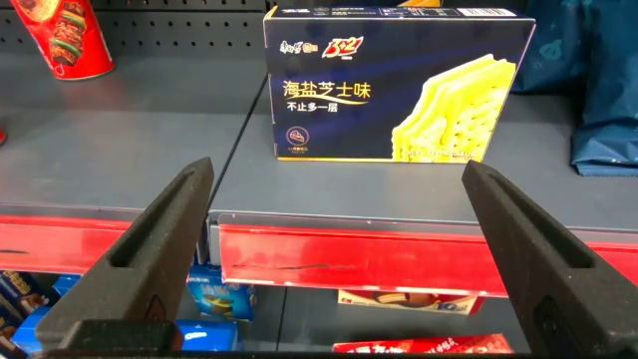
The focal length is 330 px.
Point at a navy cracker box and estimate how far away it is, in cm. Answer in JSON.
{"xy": [391, 76], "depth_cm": 21.8}
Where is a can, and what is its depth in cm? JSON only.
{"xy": [58, 20], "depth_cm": 34.5}
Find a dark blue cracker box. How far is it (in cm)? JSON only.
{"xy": [224, 300], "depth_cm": 54.6}
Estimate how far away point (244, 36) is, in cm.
43.8
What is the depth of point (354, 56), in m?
0.21
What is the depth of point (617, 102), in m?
0.25
